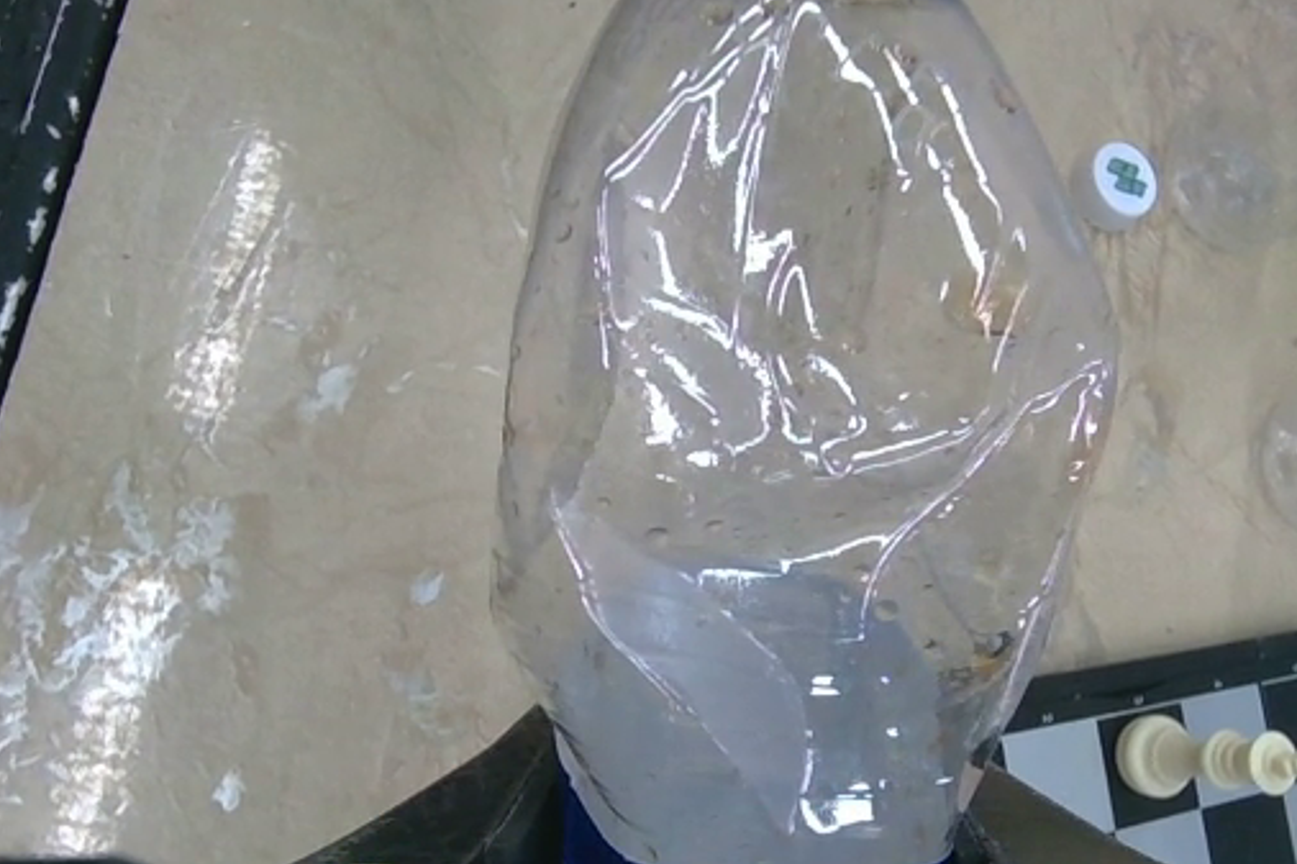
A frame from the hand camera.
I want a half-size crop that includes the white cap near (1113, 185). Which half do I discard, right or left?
Left

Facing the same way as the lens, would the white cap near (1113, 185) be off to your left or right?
Right

